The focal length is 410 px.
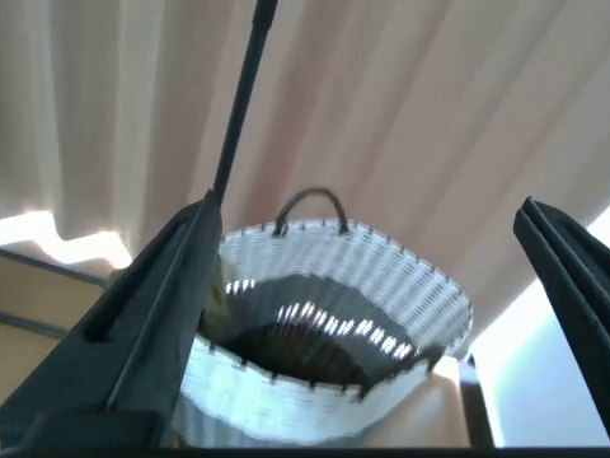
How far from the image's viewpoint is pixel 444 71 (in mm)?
751

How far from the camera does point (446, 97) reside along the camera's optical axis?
0.78 metres

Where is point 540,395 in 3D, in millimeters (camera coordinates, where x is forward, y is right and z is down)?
(928, 560, 395)

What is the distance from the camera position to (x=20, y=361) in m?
0.87

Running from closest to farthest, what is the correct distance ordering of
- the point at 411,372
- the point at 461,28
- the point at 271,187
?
the point at 411,372
the point at 461,28
the point at 271,187

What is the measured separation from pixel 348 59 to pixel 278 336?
59.1cm

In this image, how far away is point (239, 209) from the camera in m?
1.00

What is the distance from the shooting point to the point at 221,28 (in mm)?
765

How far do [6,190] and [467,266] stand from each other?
3.753 feet

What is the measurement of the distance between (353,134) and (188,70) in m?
0.34

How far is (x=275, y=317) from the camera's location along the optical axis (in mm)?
900

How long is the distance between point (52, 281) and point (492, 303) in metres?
1.13

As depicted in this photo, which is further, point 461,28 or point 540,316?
point 540,316

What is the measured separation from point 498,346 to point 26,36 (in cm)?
131.5

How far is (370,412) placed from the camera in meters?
0.54

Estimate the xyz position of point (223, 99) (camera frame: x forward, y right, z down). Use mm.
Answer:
(847, -162, -259)

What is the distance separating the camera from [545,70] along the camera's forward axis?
28.59 inches

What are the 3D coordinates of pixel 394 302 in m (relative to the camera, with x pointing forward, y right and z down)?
(0.847, 0.188, 0.153)

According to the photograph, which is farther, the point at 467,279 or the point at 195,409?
the point at 467,279

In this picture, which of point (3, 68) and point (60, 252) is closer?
point (3, 68)

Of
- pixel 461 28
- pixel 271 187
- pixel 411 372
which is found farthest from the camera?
pixel 271 187

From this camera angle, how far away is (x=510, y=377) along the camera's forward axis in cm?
104.0

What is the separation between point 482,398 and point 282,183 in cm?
80.3
